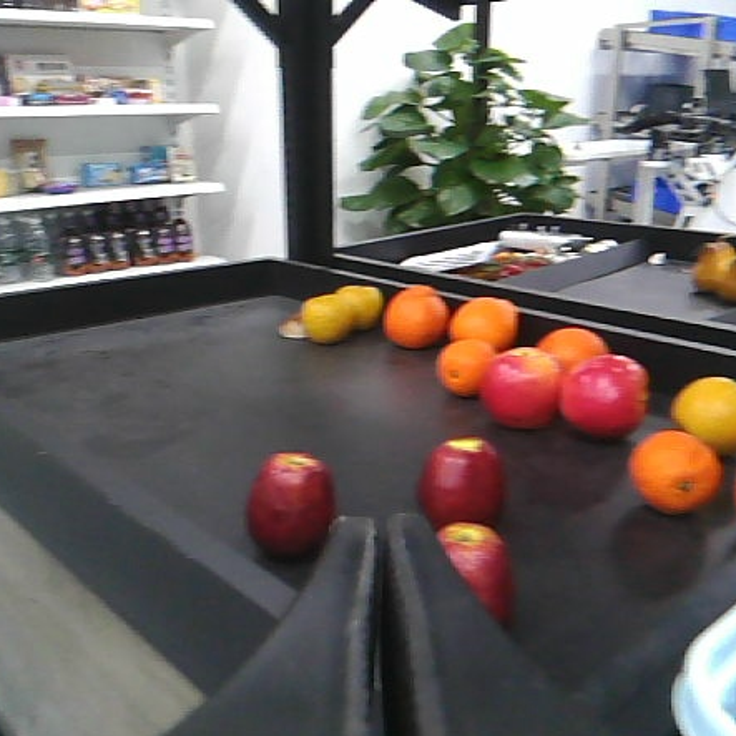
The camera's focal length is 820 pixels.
Input: Does the lemon at 713,407 or the orange at 675,472 sit farther from the camera?
A) the orange
B) the lemon
Output: B)
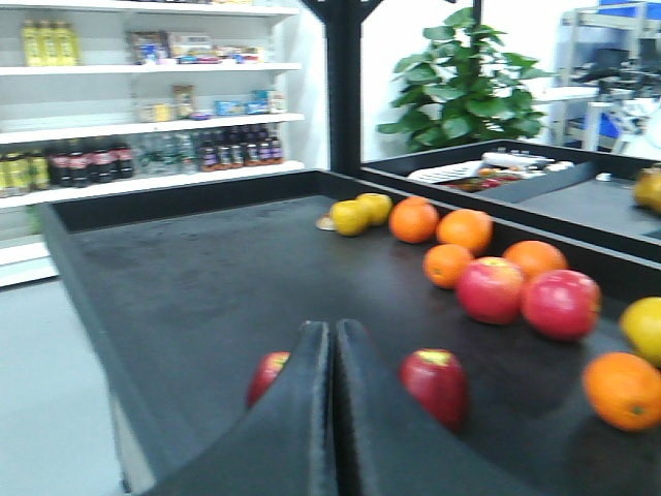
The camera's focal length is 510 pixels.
Input: Does the orange at 621,382 or the lemon at 349,216 sit farther from the camera?
A) the lemon
B) the orange
Output: A)
